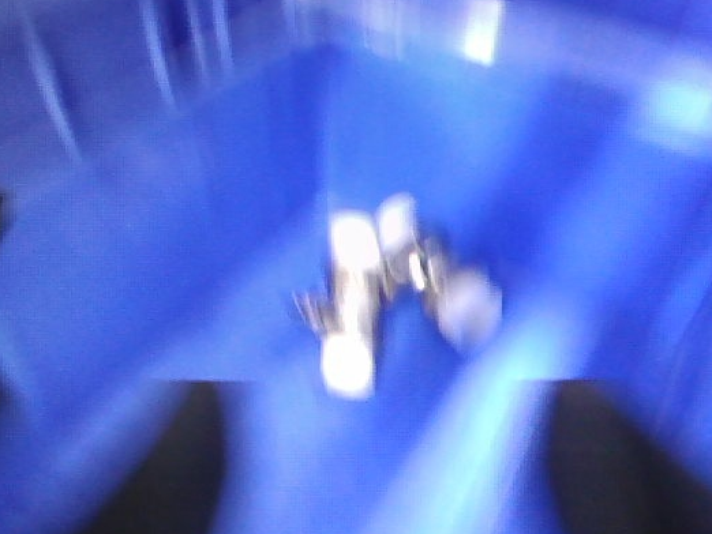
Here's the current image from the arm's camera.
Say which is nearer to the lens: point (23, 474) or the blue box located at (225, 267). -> Point (23, 474)
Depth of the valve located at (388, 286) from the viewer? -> 45.5 cm
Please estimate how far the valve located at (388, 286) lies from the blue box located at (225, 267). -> 10.9 cm
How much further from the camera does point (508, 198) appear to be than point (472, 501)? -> 9.5 cm
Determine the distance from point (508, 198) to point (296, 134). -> 15.2 cm
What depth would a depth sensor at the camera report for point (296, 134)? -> 46.4 cm
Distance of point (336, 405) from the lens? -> 40.1 cm
